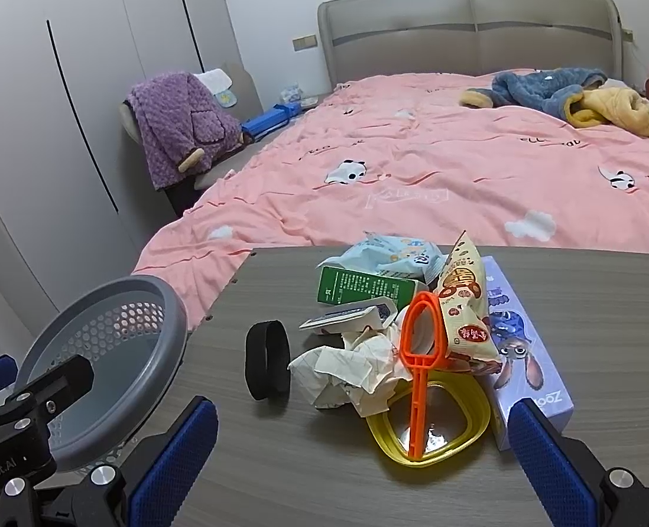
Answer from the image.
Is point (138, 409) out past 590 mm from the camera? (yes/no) no
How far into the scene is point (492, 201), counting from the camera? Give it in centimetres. It's 52.1 cm away.
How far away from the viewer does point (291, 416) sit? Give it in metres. I'd say 0.238 m.
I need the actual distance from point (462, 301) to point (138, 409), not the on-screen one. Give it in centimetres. Around 26.3 cm, point to point.
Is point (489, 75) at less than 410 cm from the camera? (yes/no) yes
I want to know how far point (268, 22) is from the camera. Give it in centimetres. It's roughly 215.2 cm from the lens.
